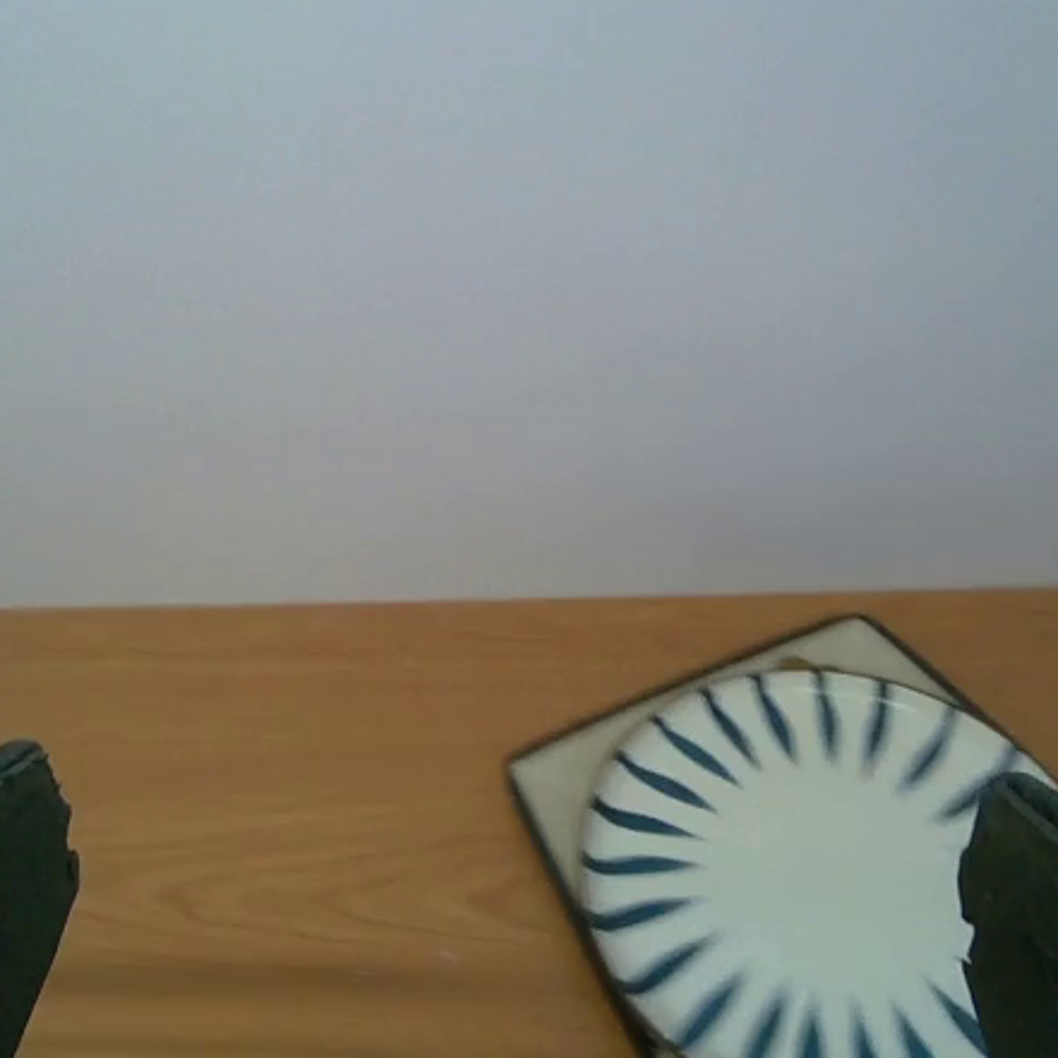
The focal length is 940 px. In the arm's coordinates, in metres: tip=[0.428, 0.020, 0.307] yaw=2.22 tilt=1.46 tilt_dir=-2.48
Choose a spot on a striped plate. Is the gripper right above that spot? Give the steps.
Striped plate: at (780, 824)
Where the gripper would land: below the image
Gap right in the image ~ 0.080 m
Gap up in the image ~ 0.187 m
Image right, in the arm's axes = (cos(yaw), sin(yaw)) = (cos(2.22), sin(2.22)) = (-0.605, 0.797)
Image up, in the arm's axes = (-sin(yaw), cos(yaw)) = (-0.797, -0.605)
Move = gap right * image right + gap up * image up = 0.080 * (-0.605, 0.797) + 0.187 * (-0.797, -0.605) = (-0.197, -0.049) m
Target = tip + move = (0.428, 0.020) + (-0.197, -0.049) = (0.231, -0.029) m
Distance to move = sqrt((-0.197)**2 + (-0.049)**2) = 0.203 m
Lined up (within 0.02 m)? 0.203 >= 0.02, so no
